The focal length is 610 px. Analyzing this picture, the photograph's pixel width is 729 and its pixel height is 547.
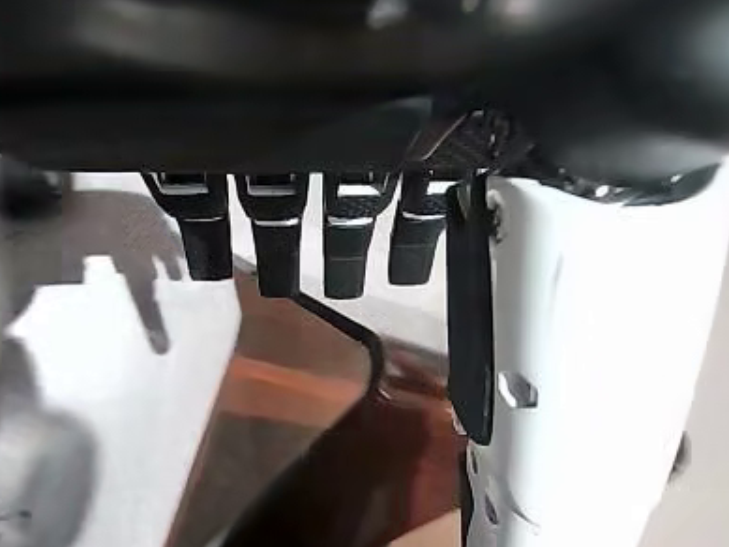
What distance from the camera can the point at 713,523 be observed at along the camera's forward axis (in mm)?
1042

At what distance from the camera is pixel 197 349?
2.011 feet

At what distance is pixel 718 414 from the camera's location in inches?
40.71

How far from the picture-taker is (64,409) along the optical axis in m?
0.553

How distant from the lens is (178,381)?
606 millimetres

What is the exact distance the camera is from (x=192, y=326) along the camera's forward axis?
0.610m
